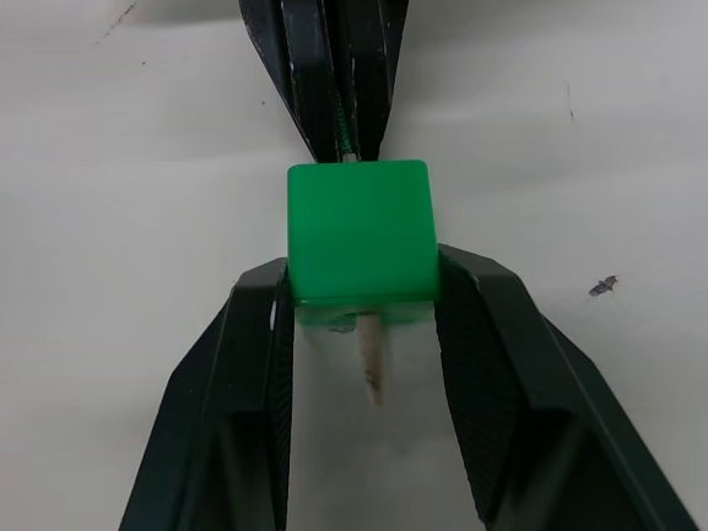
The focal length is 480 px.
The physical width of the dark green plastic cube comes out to 1.0 inches.
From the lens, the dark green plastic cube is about 3.4 inches away.
